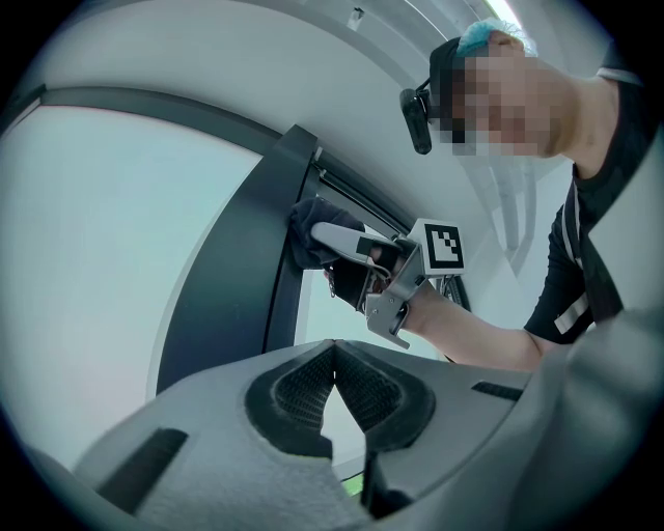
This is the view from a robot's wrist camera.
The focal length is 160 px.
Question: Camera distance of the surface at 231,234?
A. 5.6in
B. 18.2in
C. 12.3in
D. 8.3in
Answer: A

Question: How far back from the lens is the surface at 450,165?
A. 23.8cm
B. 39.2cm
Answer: B

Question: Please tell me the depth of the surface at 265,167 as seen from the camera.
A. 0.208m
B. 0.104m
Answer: A

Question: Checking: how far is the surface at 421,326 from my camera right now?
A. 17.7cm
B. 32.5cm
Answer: A

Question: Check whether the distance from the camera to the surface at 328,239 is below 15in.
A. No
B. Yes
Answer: B

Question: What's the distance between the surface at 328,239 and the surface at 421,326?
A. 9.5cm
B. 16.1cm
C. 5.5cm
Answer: B

